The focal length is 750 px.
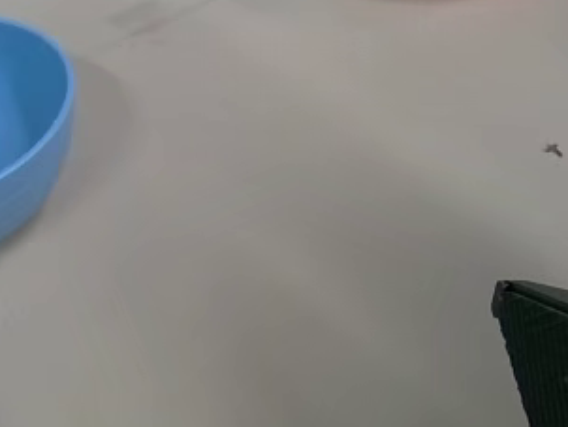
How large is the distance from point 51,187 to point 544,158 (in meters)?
0.213

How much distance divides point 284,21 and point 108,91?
112 millimetres

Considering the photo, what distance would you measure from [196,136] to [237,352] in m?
0.127

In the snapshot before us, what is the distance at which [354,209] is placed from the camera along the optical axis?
0.322 metres

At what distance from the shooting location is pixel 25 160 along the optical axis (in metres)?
0.265

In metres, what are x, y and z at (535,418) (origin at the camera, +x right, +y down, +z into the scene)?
(0.032, 0.026, 0.098)

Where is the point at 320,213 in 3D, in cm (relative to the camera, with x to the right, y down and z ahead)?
(1.5, 0.1, 32.0)

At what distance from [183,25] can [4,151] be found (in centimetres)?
14.6

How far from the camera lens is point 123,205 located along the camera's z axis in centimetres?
32.0

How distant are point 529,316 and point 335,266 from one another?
199mm

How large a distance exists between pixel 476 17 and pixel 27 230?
267 millimetres

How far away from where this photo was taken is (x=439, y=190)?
0.329 meters

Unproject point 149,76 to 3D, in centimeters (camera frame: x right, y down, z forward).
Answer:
(-7.2, -7.3, 39.4)

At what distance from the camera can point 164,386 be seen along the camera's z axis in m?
0.257

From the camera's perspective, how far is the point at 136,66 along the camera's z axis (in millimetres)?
401

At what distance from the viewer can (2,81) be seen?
33.7cm

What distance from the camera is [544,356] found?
9.6 cm

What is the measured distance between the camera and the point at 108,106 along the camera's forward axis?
0.374 metres
